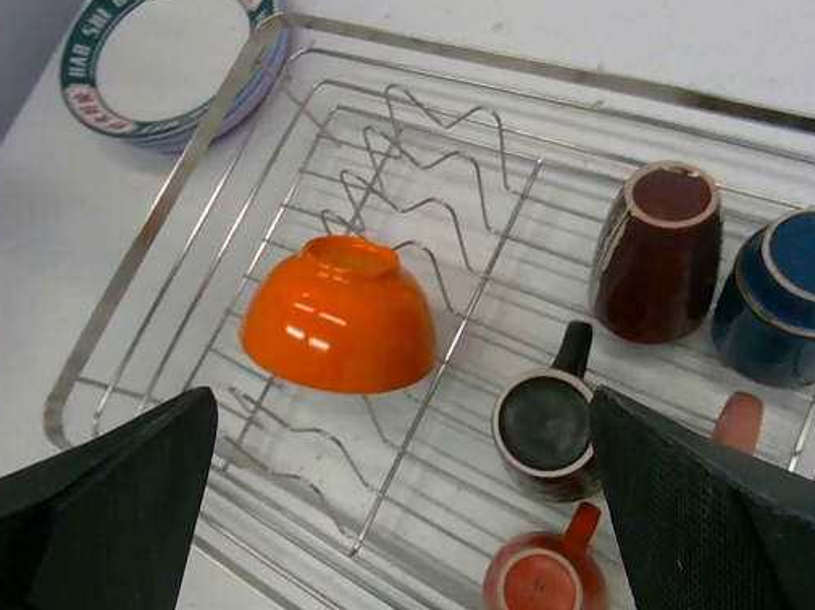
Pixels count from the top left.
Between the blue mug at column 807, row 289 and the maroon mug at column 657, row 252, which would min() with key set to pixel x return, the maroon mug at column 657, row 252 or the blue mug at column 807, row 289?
the maroon mug
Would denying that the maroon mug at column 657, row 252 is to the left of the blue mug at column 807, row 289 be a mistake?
yes
